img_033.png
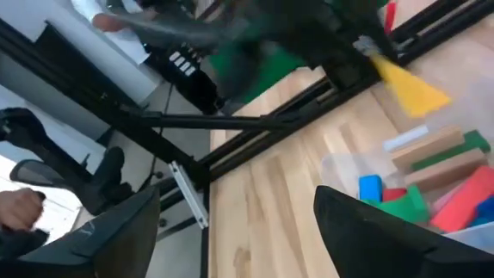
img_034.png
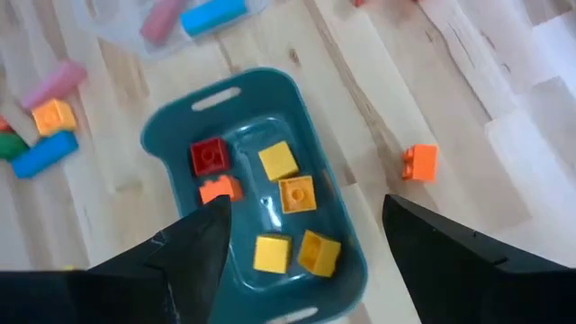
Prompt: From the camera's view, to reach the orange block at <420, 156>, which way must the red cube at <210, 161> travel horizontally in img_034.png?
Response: right

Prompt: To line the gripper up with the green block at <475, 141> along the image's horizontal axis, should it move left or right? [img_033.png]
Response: right

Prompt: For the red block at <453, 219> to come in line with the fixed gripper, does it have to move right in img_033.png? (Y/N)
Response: N

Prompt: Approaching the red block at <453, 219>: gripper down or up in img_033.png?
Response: down

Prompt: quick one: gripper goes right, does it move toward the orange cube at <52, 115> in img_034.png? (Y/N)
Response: N

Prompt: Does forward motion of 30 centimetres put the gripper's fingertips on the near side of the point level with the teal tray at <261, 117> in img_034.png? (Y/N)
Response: N

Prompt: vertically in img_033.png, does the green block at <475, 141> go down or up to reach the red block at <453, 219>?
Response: down

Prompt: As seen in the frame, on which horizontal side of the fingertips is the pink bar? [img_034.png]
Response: left

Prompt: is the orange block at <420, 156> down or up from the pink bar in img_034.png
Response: down

